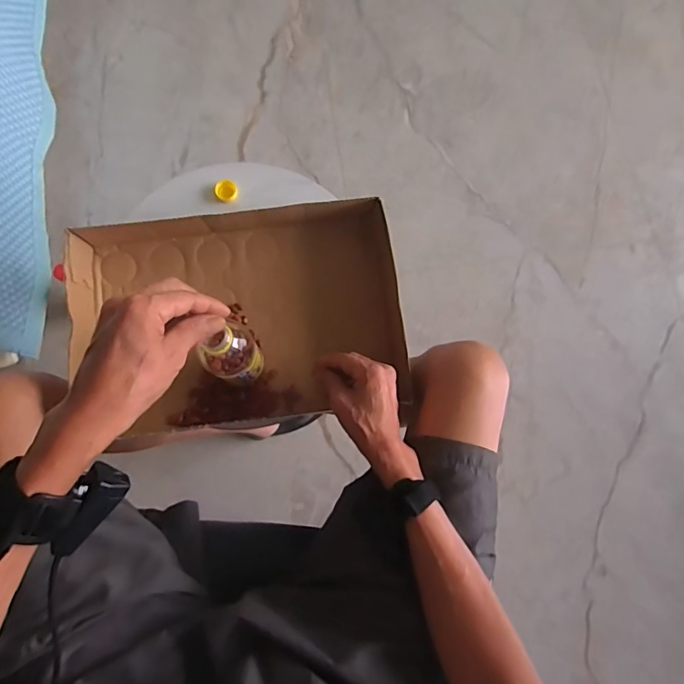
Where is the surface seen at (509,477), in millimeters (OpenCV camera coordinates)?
(371, 299, 1039)

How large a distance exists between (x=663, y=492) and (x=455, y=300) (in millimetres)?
632

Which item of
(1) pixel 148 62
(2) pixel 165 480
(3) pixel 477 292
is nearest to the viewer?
(2) pixel 165 480

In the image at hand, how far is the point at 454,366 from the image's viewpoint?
22.44 inches

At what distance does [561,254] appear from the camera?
1.174 meters

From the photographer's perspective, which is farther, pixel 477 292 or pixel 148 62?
pixel 148 62

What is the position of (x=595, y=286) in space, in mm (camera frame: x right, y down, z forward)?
(621, -137, 1152)

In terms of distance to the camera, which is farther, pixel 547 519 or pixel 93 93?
pixel 93 93

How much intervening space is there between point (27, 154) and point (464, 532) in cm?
114.8

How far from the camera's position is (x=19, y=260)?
0.939 meters

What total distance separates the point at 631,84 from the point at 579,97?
0.515 ft

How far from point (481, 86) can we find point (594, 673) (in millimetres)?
1428

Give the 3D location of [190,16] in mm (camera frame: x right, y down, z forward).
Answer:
(-418, -902, 1303)

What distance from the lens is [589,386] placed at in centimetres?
111.5

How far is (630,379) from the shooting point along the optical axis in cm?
111.7

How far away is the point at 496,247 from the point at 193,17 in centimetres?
104.3

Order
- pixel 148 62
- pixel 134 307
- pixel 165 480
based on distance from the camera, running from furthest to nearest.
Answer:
pixel 148 62, pixel 165 480, pixel 134 307

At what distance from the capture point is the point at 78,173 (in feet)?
3.911

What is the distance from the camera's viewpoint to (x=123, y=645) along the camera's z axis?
47.7cm

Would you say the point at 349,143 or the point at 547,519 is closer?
the point at 547,519

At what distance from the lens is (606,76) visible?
1324 millimetres

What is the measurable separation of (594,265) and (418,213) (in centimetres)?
45.3

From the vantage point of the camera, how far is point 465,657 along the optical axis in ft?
1.399
